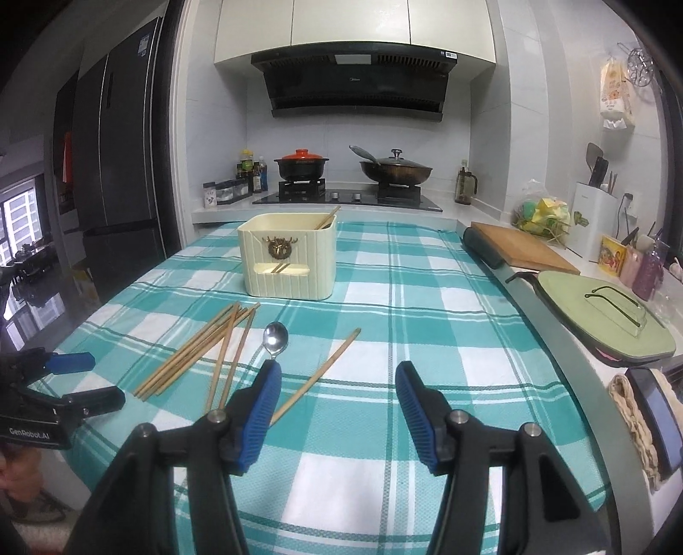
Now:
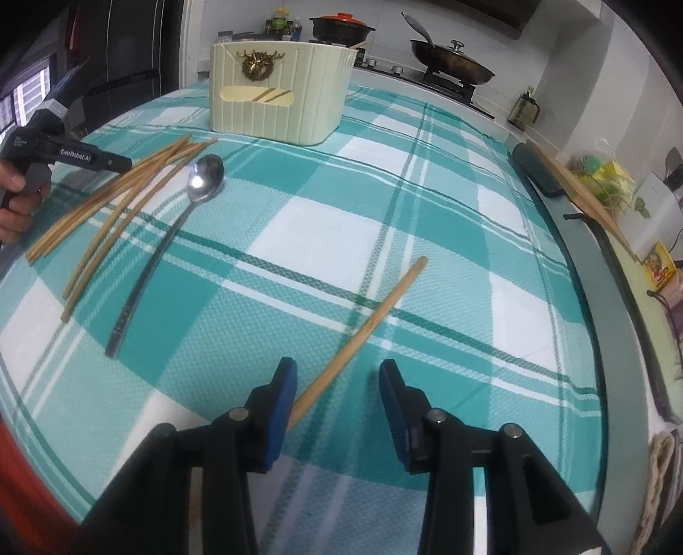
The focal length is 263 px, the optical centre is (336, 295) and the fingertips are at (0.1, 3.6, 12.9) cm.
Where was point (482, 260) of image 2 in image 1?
[451, 342]
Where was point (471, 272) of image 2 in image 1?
[447, 351]
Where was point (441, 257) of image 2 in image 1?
[426, 350]
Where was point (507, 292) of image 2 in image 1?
[472, 354]
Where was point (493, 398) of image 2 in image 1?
[476, 410]
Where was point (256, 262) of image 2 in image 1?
[330, 381]
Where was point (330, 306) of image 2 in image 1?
[377, 393]
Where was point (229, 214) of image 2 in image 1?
[301, 358]
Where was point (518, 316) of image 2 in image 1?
[482, 364]
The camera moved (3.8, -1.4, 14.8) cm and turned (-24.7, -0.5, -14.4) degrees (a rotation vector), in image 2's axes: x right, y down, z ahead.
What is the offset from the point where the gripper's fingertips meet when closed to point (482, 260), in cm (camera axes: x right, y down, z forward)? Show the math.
In image 1: (451, 342)
Lens distortion: too large to triangulate
Depth by eye ≈ 20.4 cm
Right of the camera ≈ 12.8 cm
Down from the camera ≈ -3.1 cm
From the fingertips = (right, down, depth) − fingertips = (12.8, -3.1, 20.4) − (0.1, 3.6, 12.9) = (12.7, -6.7, 7.5) cm
Between the fingers? no
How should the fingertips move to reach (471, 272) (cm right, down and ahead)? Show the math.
In image 1: (447, 351)
Lens distortion: too large to triangulate
Depth by eye ≈ 19.1 cm
Right of the camera ≈ 10.9 cm
Down from the camera ≈ -1.8 cm
From the fingertips = (right, down, depth) − fingertips = (10.9, -1.8, 19.1) − (0.1, 3.6, 12.9) = (10.8, -5.4, 6.2) cm
Between the fingers? no
